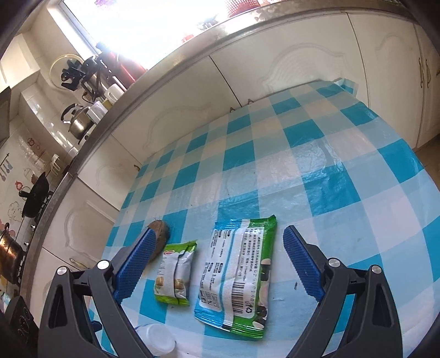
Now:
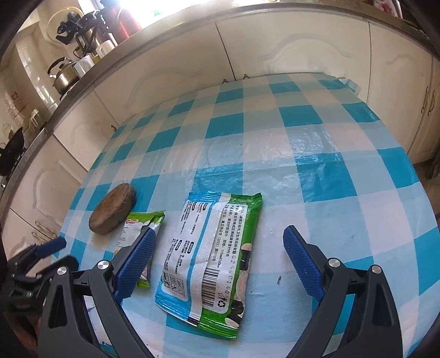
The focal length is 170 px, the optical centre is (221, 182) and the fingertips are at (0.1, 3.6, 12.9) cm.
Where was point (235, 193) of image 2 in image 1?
[254, 217]
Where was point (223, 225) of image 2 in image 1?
[245, 246]
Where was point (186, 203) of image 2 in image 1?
[214, 231]
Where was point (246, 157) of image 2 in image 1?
[260, 183]
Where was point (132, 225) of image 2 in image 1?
[169, 255]
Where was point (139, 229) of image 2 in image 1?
[175, 257]
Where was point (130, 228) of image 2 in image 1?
[168, 258]
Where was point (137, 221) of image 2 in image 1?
[173, 252]
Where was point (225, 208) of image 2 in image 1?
[245, 232]
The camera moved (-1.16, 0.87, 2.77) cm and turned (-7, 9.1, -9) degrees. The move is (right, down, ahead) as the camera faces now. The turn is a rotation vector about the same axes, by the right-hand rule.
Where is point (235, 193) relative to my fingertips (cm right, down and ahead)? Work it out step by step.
Match in image 1: (254, 217)
Lens distortion: small
With the camera's turn undone = (254, 217) rotated by (7, -9.1, 9) degrees = (222, 198)
Parallax in x = 222 - 235 = -13 px
Pixels from centre = 222 - 221 = 1 px
Depth = (focal length * move right - pixels from centre * move ahead) / parallax = (170 * (-1.16) - 1 * 2.77) / (-13) = (-197.2 - 2.77) / (-13) = -199.97 / (-13) = 15.4 cm
Right of the camera = (x - centre x) * depth / focal length = (235 - 221) * 15.4 / 170 = 1.3 cm
Down from the camera = (y - centre y) * depth / focal length = (193 - 182) * 15.4 / 170 = 1.0 cm
Offset = (right, down, depth) - fingertips = (1.3, 1.0, 15.4) - (0.1, 3.6, 12.9) = (1.2, -2.6, 2.5) cm
Between the fingers? no
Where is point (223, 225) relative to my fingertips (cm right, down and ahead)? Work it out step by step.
Match in image 1: (245, 246)
Lens distortion: too large to triangulate
Depth ≈ 12.8 cm
Right of the camera = (x - centre x) * depth / focal length = (223 - 221) * 12.8 / 170 = 0.2 cm
Down from the camera = (y - centre y) * depth / focal length = (225 - 182) * 12.8 / 170 = 3.2 cm
Offset = (right, down, depth) - fingertips = (0.2, 3.2, 12.8) - (0.1, 3.6, 12.9) = (0.1, -0.4, -0.1) cm
Between the fingers? yes
